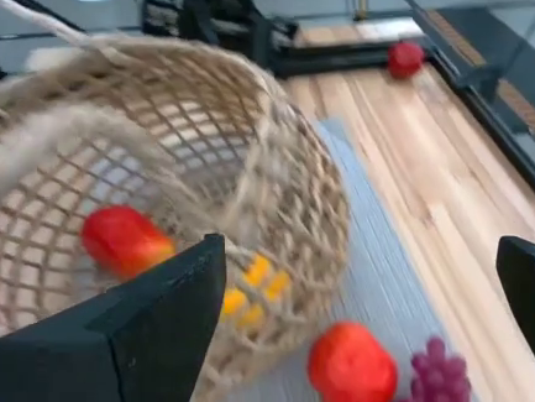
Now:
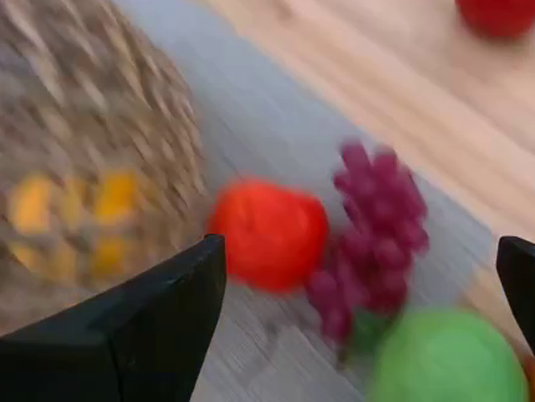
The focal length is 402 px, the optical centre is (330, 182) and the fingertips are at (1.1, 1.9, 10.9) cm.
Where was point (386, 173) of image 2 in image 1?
[455, 377]
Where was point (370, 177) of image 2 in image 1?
[440, 371]
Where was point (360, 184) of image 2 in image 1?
[431, 372]
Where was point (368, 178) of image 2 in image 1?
[439, 371]
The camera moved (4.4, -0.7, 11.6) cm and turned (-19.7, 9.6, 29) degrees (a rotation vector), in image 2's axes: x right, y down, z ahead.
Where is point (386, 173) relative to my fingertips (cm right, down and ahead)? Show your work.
Match in image 1: (455, 377)
Lens distortion: small
Corrected for the turn = (455, 377) rotated by (19.7, -9.6, -29) degrees = (417, 168)
Shift in x = 417 - 386 = 31 px
Pixels from centre = 417 - 330 = 87 px
Depth = (focal length · move right - pixels from centre · move ahead) / shift = (402 · 4.4 - 87 · 11.6) / 31 = (1768.8 - 1009.2) / 31 = 759.6 / 31 = 24.5 cm
Right of the camera = (x - centre x) · depth / focal length = (386 - 330) · 24.5 / 402 = 3.4 cm
Down from the camera = (y - centre y) · depth / focal length = (173 - 182) · 24.5 / 402 = -0.5 cm
Offset = (right, down, depth) - fingertips = (3.4, -0.5, 24.5) - (1.1, 1.9, 10.9) = (2.3, -2.4, 13.6) cm
Is that point where the fingertips would close? no
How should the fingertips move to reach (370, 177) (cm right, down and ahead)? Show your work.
Match in image 1: (440, 371)
Lens distortion: small, but the parallax is too slight for a reliable depth
Estimated depth ≈ 25.6 cm
Right of the camera = (x - centre x) · depth / focal length = (370 - 330) · 25.6 / 402 = 2.5 cm
Down from the camera = (y - centre y) · depth / focal length = (177 - 182) · 25.6 / 402 = -0.3 cm
Offset = (right, down, depth) - fingertips = (2.5, -0.3, 25.6) - (1.1, 1.9, 10.9) = (1.4, -2.2, 14.7) cm
Is that point where the fingertips would close? no
